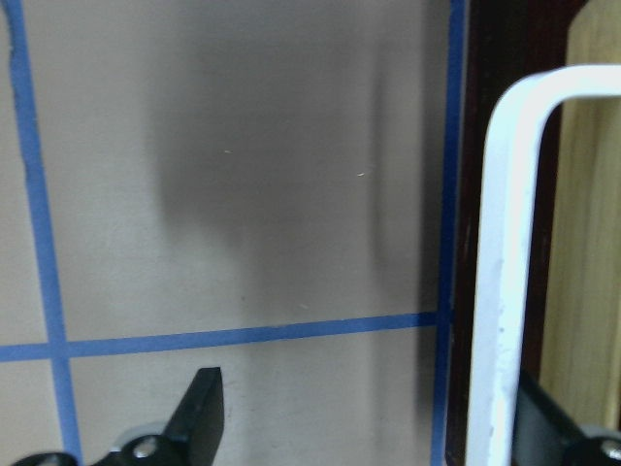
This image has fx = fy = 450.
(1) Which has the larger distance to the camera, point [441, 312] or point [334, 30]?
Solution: point [441, 312]
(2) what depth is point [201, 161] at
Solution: about 0.267 m
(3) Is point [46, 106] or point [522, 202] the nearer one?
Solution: point [522, 202]
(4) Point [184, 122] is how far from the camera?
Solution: about 0.259 m
